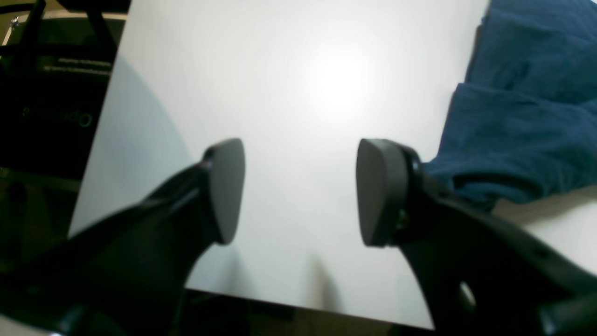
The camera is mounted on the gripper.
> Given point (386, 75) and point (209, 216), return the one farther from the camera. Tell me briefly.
Probably point (386, 75).
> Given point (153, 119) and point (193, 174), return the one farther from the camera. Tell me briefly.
Probably point (153, 119).
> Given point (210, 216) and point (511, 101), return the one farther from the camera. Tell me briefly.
Probably point (511, 101).
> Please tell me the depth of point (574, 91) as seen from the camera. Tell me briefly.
20.8 centimetres or so.
